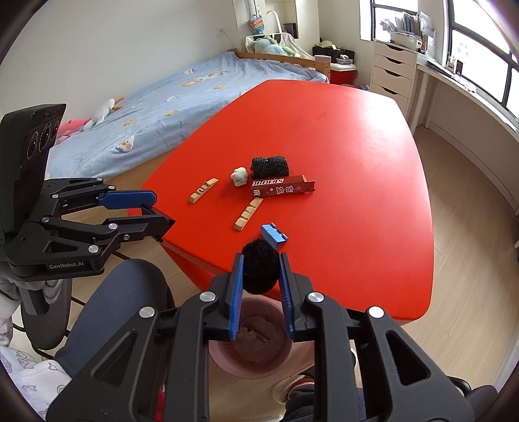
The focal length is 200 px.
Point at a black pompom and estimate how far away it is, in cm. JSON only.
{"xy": [260, 257], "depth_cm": 11.2}
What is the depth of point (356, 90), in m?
0.562
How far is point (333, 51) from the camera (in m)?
1.425
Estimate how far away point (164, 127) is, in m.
0.638
